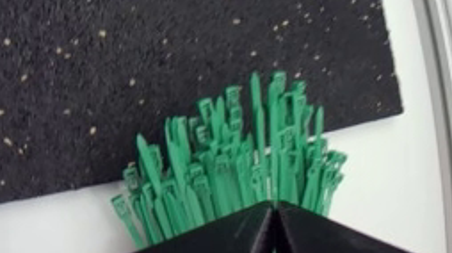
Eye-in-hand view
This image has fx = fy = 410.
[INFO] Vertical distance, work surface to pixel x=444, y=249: 0.0 cm.
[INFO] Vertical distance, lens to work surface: 30.3 cm.
